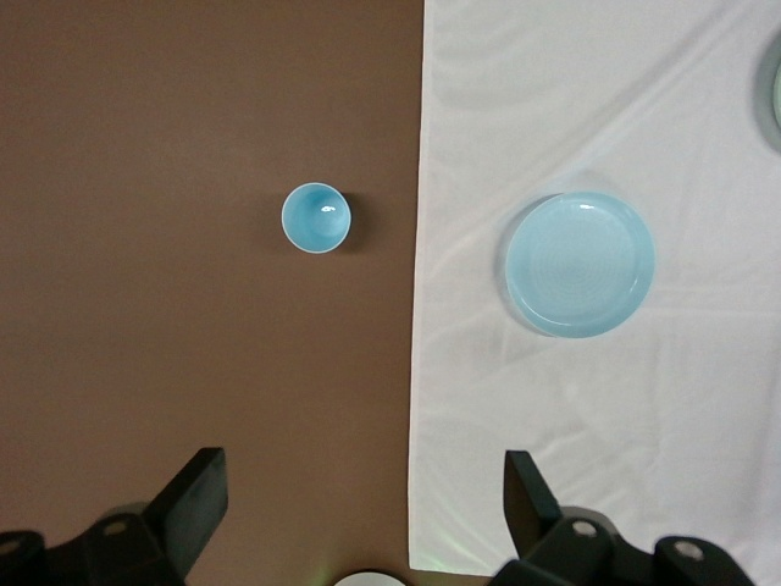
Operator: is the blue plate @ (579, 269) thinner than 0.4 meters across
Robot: yes
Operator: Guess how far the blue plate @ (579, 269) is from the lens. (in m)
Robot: 0.596
